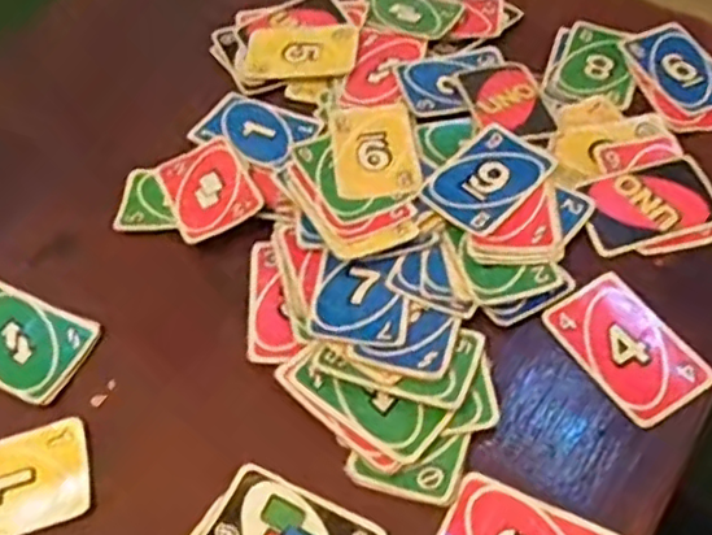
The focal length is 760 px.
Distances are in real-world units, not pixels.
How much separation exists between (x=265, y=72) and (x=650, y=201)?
11.22 inches

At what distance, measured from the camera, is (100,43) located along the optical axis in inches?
27.05

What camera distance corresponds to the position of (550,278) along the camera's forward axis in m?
0.436

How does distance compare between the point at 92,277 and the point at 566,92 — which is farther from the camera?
the point at 566,92

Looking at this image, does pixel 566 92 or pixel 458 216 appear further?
pixel 566 92

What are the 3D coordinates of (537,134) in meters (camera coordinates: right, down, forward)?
(0.120, -0.087, 0.497)

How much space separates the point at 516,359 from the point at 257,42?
0.316 meters

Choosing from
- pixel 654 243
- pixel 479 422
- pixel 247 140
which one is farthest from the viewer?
pixel 247 140

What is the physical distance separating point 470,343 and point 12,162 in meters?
0.371

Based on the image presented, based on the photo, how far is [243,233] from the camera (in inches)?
18.82

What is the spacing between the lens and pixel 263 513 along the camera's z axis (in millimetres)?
378

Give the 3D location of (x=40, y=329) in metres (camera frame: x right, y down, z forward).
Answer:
(-0.185, 0.036, 0.446)

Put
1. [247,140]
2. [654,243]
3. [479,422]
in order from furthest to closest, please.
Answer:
[247,140] > [654,243] > [479,422]

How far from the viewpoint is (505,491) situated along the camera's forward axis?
0.373m

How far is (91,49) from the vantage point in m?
0.687

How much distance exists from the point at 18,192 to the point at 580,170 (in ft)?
1.318

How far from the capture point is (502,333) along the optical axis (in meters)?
0.424

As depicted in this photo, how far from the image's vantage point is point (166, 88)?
0.691 metres

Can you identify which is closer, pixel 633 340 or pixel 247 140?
pixel 633 340

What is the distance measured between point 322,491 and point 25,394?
176 mm

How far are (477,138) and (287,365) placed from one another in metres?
0.200

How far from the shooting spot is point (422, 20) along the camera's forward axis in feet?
1.889

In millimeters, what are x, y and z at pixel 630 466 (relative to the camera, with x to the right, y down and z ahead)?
(136, 99, 374)
